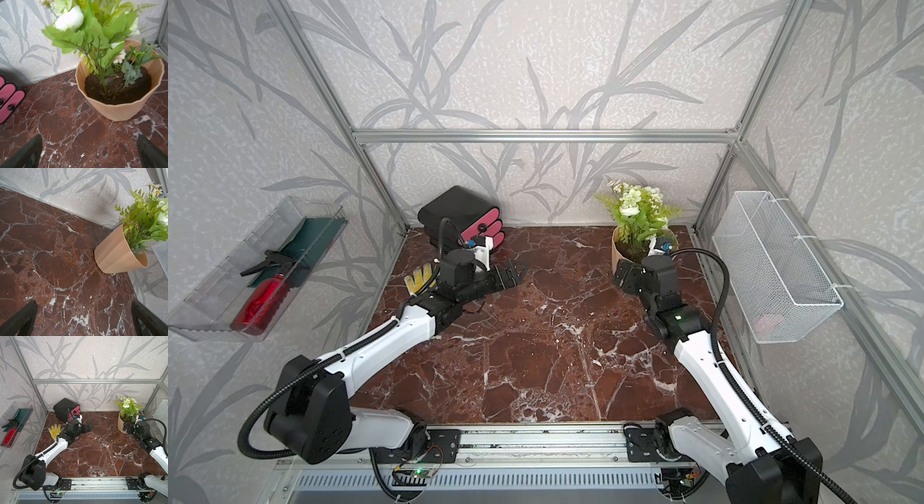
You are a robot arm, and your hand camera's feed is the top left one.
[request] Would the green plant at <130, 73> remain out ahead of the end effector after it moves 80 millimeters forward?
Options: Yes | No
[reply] Yes
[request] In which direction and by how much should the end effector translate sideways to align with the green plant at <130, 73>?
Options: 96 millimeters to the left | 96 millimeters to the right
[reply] 96 millimeters to the right
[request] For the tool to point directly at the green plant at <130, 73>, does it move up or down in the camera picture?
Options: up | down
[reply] up
